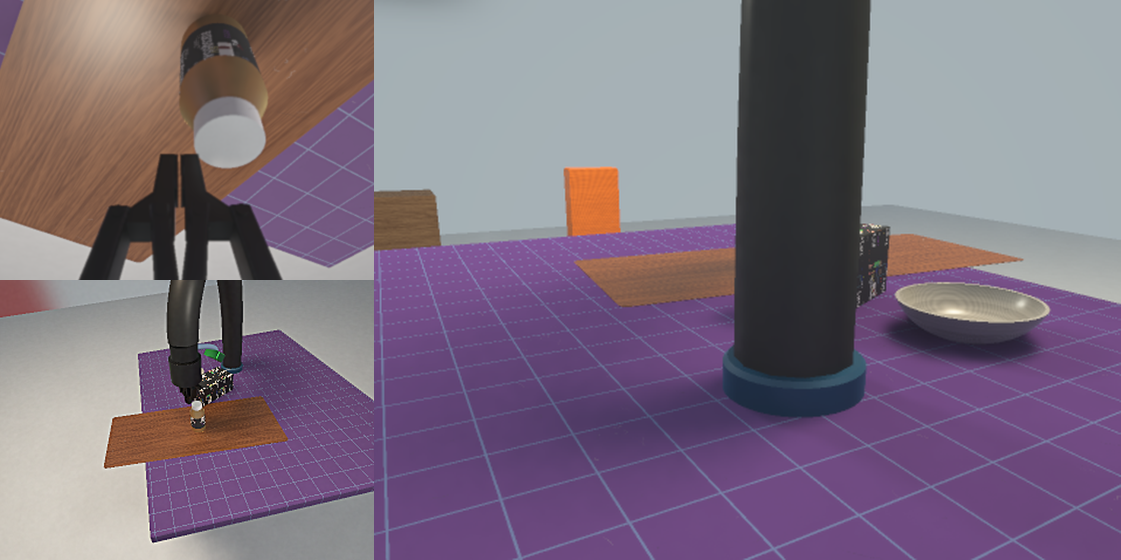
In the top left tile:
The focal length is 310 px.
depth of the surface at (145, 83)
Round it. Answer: about 9 inches
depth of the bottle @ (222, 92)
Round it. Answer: about 5 inches
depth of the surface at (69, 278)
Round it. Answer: about 73 inches
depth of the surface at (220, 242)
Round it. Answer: about 62 inches
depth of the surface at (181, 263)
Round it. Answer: about 68 inches
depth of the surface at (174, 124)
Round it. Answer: about 10 inches
